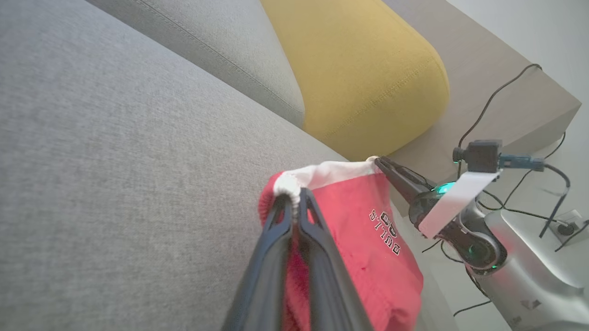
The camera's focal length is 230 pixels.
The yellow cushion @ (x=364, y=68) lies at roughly 59.1 cm from the camera.
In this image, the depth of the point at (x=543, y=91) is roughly 58.2 cm.
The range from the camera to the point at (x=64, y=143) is 9.8 cm.
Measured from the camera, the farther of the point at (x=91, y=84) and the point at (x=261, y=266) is the point at (x=91, y=84).
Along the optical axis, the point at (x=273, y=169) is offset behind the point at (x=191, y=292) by 11.0 cm.
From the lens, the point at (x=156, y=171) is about 12.6 cm away.
